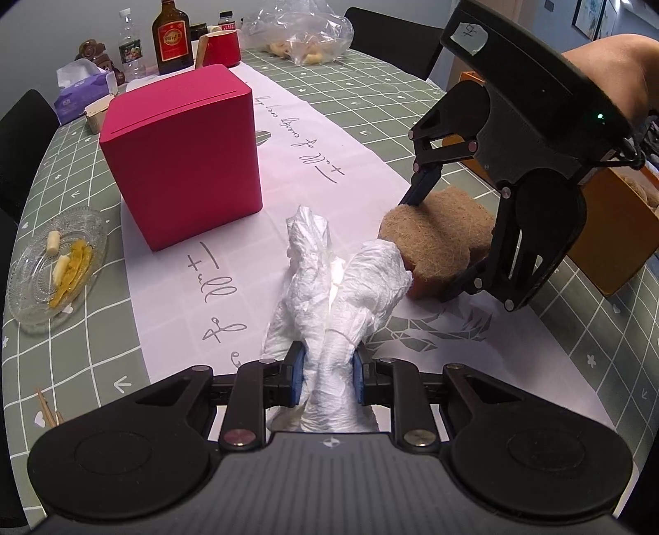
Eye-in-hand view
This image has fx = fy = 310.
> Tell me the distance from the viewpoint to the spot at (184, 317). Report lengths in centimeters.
20.8
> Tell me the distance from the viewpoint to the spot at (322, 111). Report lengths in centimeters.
40.9
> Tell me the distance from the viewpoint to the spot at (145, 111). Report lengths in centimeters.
17.1
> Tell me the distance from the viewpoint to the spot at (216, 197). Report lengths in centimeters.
23.7
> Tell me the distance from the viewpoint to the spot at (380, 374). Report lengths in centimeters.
10.7
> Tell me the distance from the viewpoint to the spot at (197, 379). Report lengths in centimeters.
8.5
